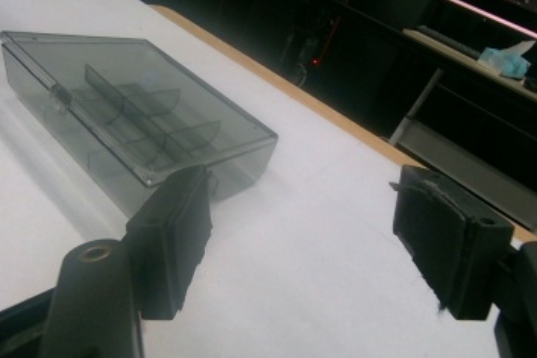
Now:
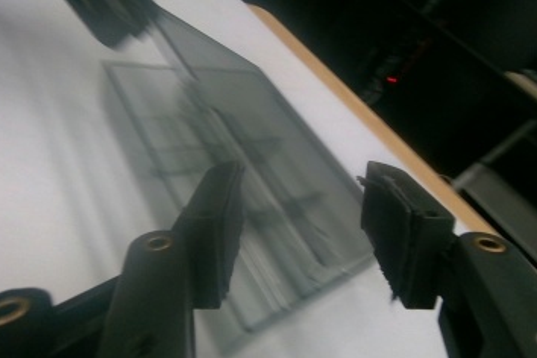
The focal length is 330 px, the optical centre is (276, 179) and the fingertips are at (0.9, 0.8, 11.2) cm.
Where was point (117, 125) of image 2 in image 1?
[29, 98]
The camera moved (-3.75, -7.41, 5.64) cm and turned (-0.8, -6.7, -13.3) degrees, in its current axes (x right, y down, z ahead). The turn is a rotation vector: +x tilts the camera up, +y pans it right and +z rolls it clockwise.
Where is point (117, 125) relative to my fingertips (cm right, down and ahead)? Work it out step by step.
Same point in image 1: (29, 98)
Lens distortion: small
Corrected for the turn = (29, 98) rotated by (0.8, 6.7, 13.3) degrees = (107, 52)
Shift in y = 52 - 125 = -73 px
Pixels from centre = 52 - 179 = -127 px
Depth = (focal length * move down - pixels from centre * move ahead) / shift = (330 * (-7.41) - (-127) * 5.64) / (-73) = (-2445.3 - (-716.28)) / (-73) = -1729.02 / (-73) = 23.7 cm
Right of the camera = (x - centre x) * depth / focal length = (117 - 276) * 23.7 / 330 = -11.4 cm
Down from the camera = (y - centre y) * depth / focal length = (125 - 179) * 23.7 / 330 = -3.9 cm
Offset = (right, down, depth) - fingertips = (-11.4, -3.9, 23.7) - (0.9, 0.8, 11.2) = (-12.3, -4.7, 12.5) cm
Is that point where the fingertips would close? no
